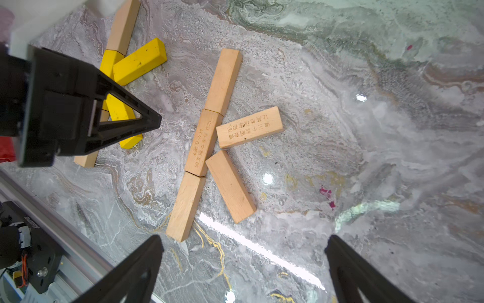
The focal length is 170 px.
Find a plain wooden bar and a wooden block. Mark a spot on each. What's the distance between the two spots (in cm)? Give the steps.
Plain wooden bar: pixel (192, 184), depth: about 20.6 cm
Wooden block: pixel (237, 199), depth: about 18.6 cm
Difference across the image: about 5.6 cm
Depth difference = 20.6 - 18.6 = 2.0 cm
Straight-line distance = sqrt(difference across the image^2 + depth difference^2) = sqrt(5.6^2 + 2.0^2) = 5.9 cm
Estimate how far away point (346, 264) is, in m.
0.08
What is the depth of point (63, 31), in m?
0.35
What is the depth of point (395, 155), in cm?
15.7
